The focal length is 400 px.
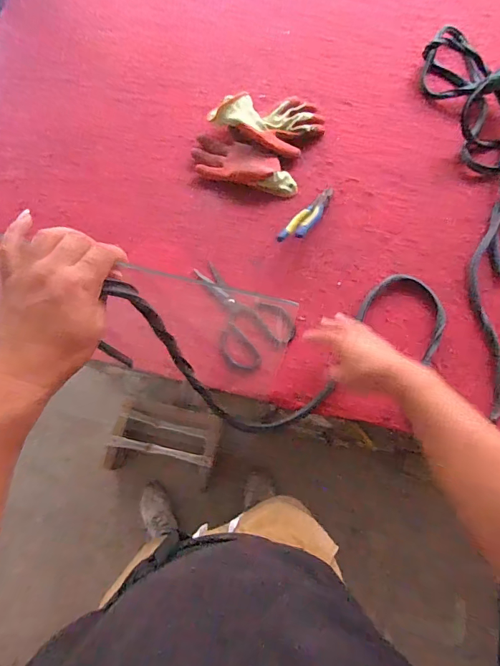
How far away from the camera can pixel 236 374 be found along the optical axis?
0.728 metres

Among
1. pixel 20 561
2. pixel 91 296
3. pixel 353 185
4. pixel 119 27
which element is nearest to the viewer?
pixel 91 296

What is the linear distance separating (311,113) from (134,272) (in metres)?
0.504

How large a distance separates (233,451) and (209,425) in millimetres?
140

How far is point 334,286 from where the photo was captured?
2.529 feet

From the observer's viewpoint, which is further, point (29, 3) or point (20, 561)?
point (20, 561)

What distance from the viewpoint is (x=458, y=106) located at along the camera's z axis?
87.1 centimetres

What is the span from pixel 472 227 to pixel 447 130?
23.3cm

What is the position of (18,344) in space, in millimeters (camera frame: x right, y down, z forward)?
(-200, 10, 347)

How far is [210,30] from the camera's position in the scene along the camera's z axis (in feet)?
3.099

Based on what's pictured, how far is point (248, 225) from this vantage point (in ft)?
2.638

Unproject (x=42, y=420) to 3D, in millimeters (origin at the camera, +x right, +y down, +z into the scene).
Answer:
(-739, 310, 1431)

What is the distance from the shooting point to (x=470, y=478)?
1.360 feet

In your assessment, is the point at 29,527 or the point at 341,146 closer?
the point at 341,146

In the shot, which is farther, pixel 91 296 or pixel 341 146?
pixel 341 146

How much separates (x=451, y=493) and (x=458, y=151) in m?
0.742

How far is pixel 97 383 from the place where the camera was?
1509mm

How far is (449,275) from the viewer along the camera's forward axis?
0.757 metres

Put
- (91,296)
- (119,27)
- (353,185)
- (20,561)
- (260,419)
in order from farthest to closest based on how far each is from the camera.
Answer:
(20,561) → (119,27) → (353,185) → (260,419) → (91,296)

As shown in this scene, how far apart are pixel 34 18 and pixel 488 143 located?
1.066 metres

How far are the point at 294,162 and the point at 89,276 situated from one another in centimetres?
60.5

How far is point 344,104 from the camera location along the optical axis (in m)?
0.882

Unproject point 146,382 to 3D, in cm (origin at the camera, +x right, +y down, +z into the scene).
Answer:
(-37.2, 17.9, 144.3)
